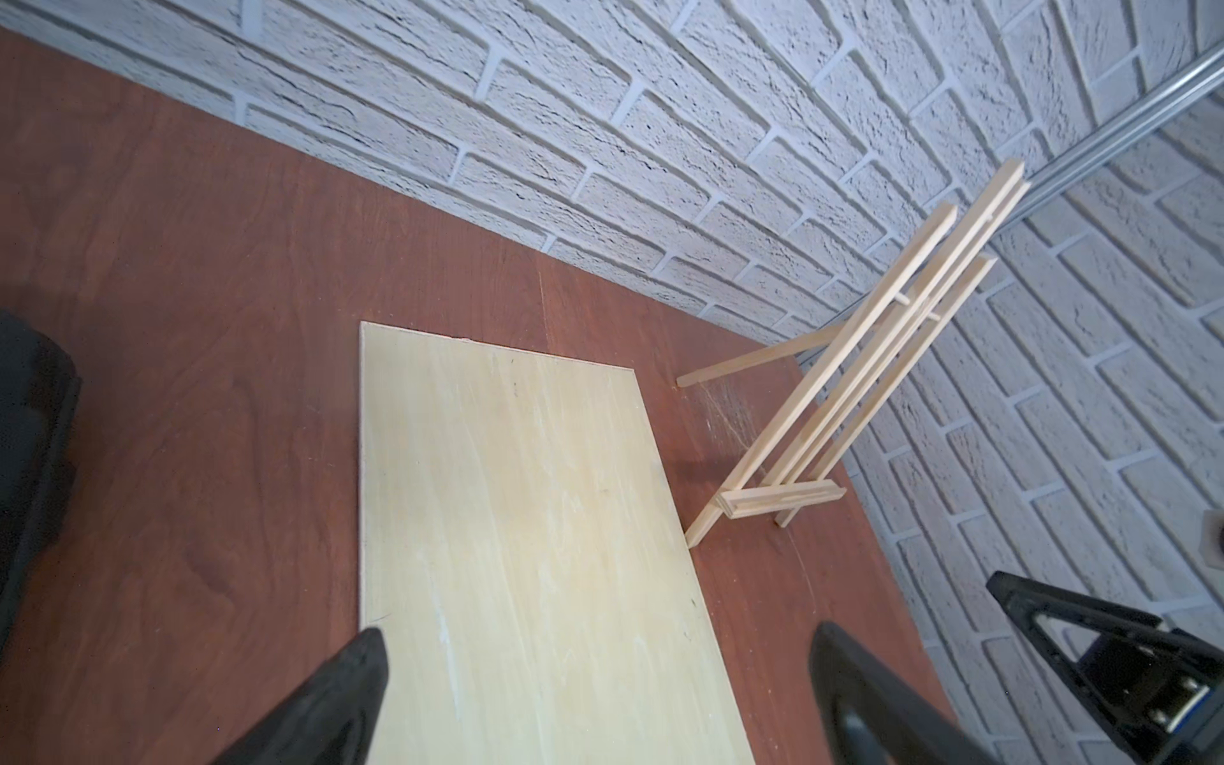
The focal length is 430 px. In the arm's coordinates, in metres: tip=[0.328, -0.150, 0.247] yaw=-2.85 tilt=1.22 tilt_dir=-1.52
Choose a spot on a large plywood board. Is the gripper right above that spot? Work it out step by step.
Large plywood board: at (533, 601)
Where the gripper would land: (381, 715)
Gap right in the image ≈ 0.089 m
Gap up in the image ≈ 0.070 m
Image right, in the arm's axes = (cos(yaw), sin(yaw)) = (cos(-2.85), sin(-2.85)) = (-0.958, -0.287)
Image up, in the arm's axes = (-sin(yaw), cos(yaw)) = (0.287, -0.958)
Move = gap right × image right + gap up × image up = 0.089 × (-0.958, -0.287) + 0.070 × (0.287, -0.958) = (-0.065, -0.093) m
Goal = tip + move = (0.328, -0.150) + (-0.065, -0.093) = (0.263, -0.243) m
Length of the move = √((-0.065)² + (-0.093)²) = 0.113 m
Lined up (within 0.02 m)? 0.113 ≥ 0.02, so no
